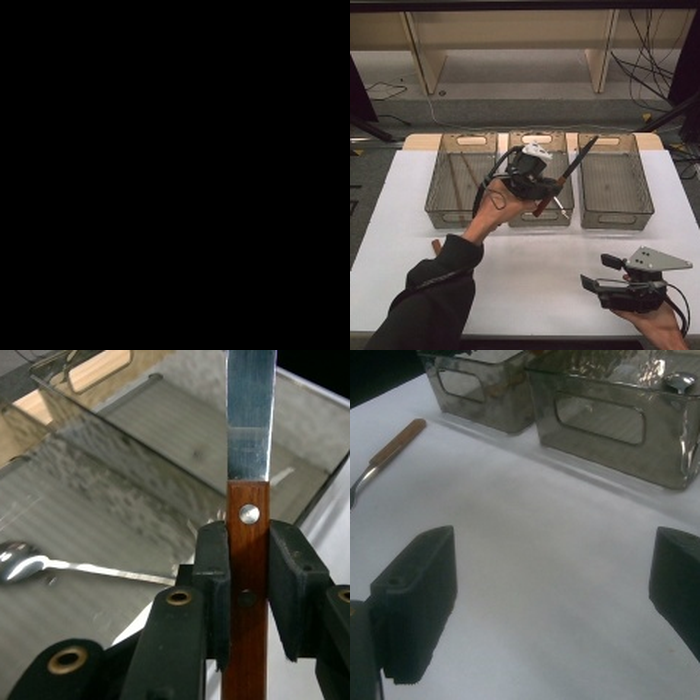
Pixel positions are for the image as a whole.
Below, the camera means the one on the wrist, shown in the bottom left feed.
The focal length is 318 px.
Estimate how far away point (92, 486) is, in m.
0.267
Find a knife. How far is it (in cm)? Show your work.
Position in the image: (247, 531)
Edge pixels: (226, 524), (268, 525)
Size in the image = √((268 − 226)² + (525 − 524)²) = 42 px
Actual size ≈ 1.2 cm
Depth = focal length × actual size ÷ size in the image = 318 × 1.2 ÷ 42 = 9.1 cm
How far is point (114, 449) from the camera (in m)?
0.268
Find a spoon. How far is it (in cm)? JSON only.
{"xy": [21, 563], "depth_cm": 24.9}
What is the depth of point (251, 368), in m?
0.084
